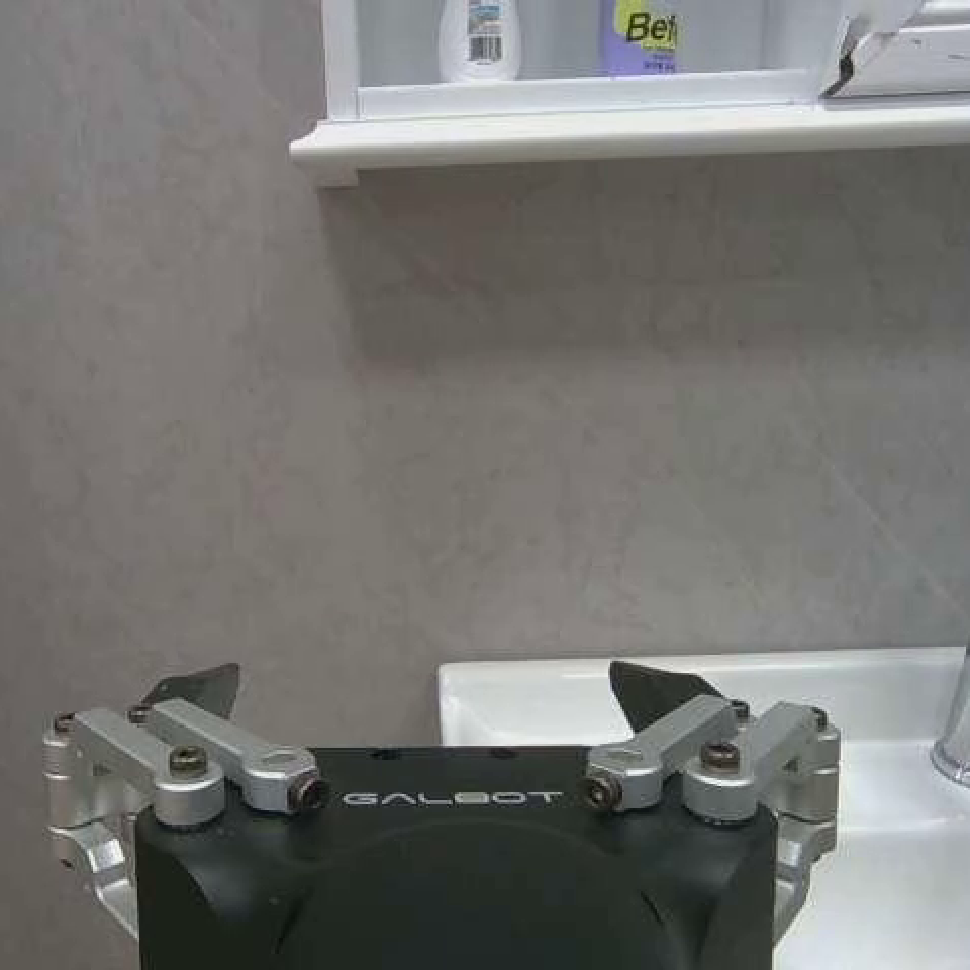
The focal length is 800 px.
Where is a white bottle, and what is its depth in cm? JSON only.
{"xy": [477, 29], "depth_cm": 45.4}
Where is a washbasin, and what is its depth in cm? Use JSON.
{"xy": [922, 888], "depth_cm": 53.6}
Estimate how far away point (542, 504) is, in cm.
60.5
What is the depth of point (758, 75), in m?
0.434
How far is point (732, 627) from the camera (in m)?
0.629
